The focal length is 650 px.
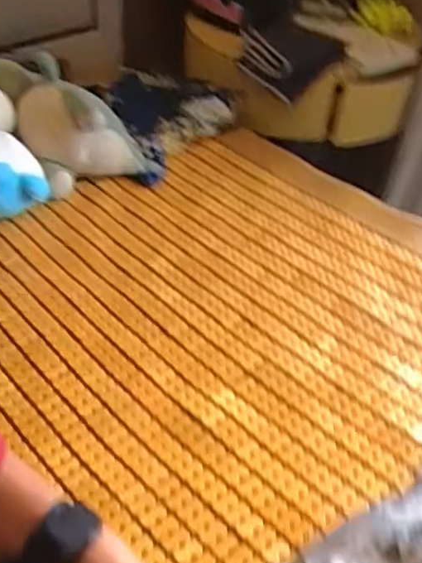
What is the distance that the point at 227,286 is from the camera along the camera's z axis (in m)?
0.937

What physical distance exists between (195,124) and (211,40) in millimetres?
220

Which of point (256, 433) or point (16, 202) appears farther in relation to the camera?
point (16, 202)

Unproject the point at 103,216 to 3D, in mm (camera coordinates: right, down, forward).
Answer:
(-175, -104, 1073)

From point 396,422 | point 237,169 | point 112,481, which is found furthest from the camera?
point 237,169

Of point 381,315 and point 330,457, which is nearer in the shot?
point 330,457

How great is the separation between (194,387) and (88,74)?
0.980 meters

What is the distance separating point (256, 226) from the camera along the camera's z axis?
3.534 ft

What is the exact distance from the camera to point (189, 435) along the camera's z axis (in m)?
0.733

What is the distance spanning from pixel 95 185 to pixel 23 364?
42.0 cm

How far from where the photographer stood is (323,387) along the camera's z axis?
0.797 meters

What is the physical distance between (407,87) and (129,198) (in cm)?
62.3

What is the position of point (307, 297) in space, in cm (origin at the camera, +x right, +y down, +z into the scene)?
(13.5, 2.4, 93.2)

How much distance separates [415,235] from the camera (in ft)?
3.452

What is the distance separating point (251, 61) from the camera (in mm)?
1308

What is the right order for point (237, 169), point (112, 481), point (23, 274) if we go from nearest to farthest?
point (112, 481), point (23, 274), point (237, 169)

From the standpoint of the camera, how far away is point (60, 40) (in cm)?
146.9

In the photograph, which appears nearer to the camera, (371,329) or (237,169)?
(371,329)

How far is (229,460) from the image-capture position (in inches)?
27.75

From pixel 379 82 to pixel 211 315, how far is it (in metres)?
0.708

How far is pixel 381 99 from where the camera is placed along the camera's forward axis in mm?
1368

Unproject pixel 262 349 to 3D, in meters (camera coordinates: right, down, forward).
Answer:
(0.065, 0.088, 0.832)

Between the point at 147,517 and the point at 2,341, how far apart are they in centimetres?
32.2
